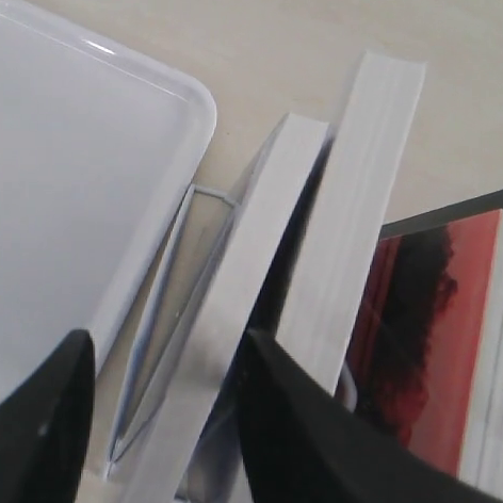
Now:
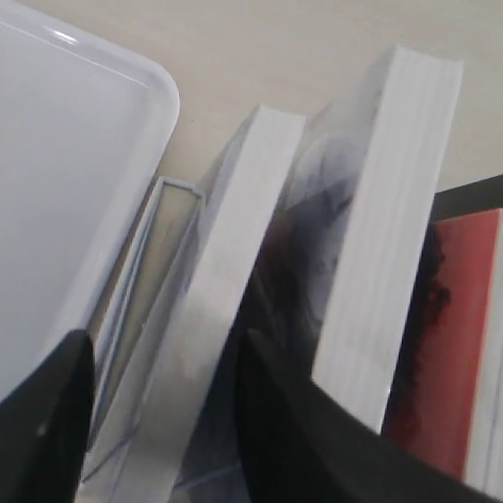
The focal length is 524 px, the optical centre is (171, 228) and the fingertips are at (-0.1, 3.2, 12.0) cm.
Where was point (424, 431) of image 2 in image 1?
[431, 403]
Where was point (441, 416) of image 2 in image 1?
[446, 388]
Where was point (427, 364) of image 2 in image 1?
[436, 345]
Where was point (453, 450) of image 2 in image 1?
[455, 417]
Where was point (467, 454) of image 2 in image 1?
[466, 426]
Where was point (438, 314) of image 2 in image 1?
[446, 302]
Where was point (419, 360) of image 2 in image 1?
[429, 342]
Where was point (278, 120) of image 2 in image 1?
[305, 128]
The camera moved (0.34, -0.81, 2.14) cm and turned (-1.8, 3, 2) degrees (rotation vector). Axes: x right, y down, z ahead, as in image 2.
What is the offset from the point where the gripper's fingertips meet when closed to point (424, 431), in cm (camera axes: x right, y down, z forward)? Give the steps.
In image 1: (431, 403)
Lens distortion: small
With the camera's turn undone = (431, 403) rotated by (1.8, -3, -2) degrees = (401, 373)
Disparity in y = 373 - 431 = -58 px
Pixels from centre = 373 - 228 = 145 px
Depth = (focal length × move down - pixels from centre × move ahead) / disparity = (524 × (-0.81) - 145 × 2.14) / (-58) = (-424.44 - 310.3) / (-58) = -734.74 / (-58) = 12.7 cm
Right of the camera = (x - centre x) × depth / focal length = (424 - 171) × 12.7 / 524 = 6.1 cm
Down from the camera = (y - centre y) × depth / focal length = (431 - 228) × 12.7 / 524 = 4.9 cm
Offset = (right, down, depth) - fingertips = (6.1, 4.9, 12.7) - (-0.1, 3.2, 12.0) = (6.2, 1.7, 0.7) cm
Between the fingers? no
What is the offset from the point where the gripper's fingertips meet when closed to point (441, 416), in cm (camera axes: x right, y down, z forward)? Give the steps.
In image 1: (446, 388)
Lens distortion: small
With the camera's turn undone = (446, 388) rotated by (1.8, -3, -2) degrees = (415, 357)
Disparity in y = 357 - 416 = -59 px
Pixels from centre = 357 - 228 = 129 px
Depth = (focal length × move down - pixels from centre × move ahead) / disparity = (524 × (-0.81) - 129 × 2.14) / (-59) = (-424.44 - 276.06) / (-59) = -700.5 / (-59) = 11.9 cm
Right of the camera = (x - centre x) × depth / focal length = (441 - 171) × 11.9 / 524 = 6.1 cm
Down from the camera = (y - centre y) × depth / focal length = (416 - 228) × 11.9 / 524 = 4.3 cm
Offset = (right, down, depth) - fingertips = (6.1, 4.3, 11.9) - (-0.1, 3.2, 12.0) = (6.2, 1.1, -0.1) cm
Between the fingers? no
